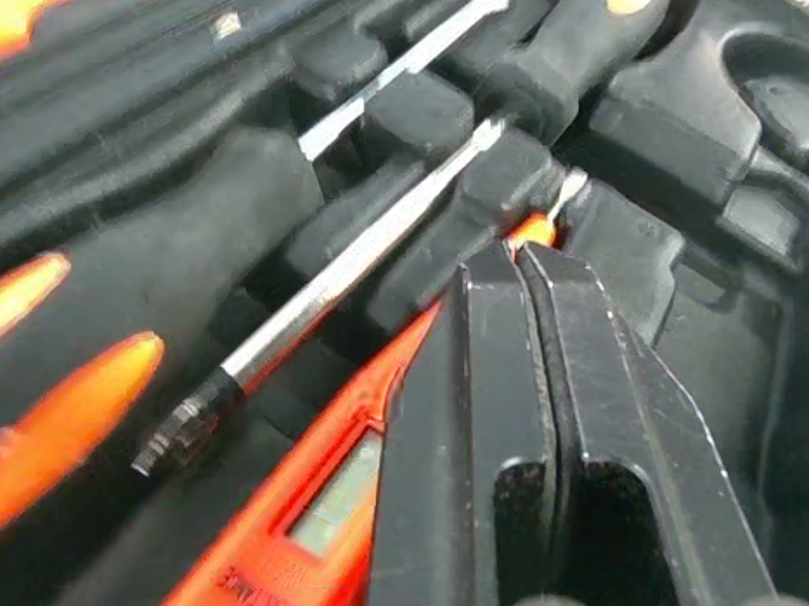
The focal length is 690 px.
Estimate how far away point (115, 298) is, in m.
0.089
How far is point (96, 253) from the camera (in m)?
0.091
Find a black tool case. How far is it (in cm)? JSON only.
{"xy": [757, 310], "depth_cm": 14.8}
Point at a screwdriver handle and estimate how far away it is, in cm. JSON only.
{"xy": [615, 7], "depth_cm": 17.2}
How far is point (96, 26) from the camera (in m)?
0.114
